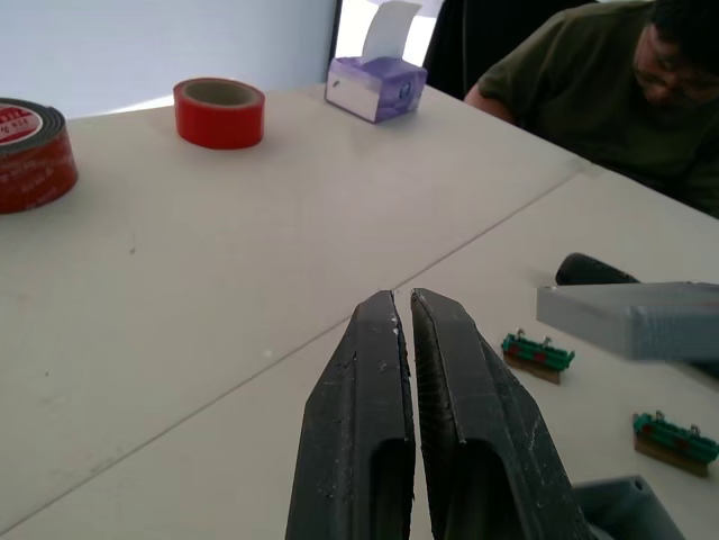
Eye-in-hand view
[INFO] shallower of the red tape roll located at <218, 110> and the spot at <544, 74>: red tape roll located at <218, 110>
[INFO] shallower of the spot at <30, 520> and the spot at <561, 46>: spot at <30, 520>
[INFO] shallower of the spot at <372, 127> and the spot at <643, 105>: spot at <372, 127>
[INFO] shallower of the spot at <594, 51> and the spot at <314, 336>: spot at <314, 336>
[INFO] dist the red tape roll located at <218, 110> to the spot at <30, 520> (millimeters): 375
